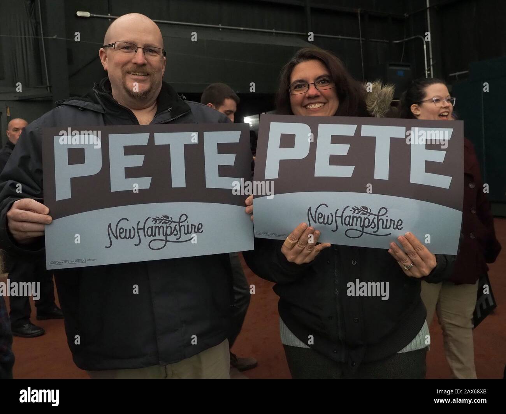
the black shoe near column 28, row 331_width ... 0.10 metres
the black shoe near column 28, row 331 camera distance ... 3.96 metres
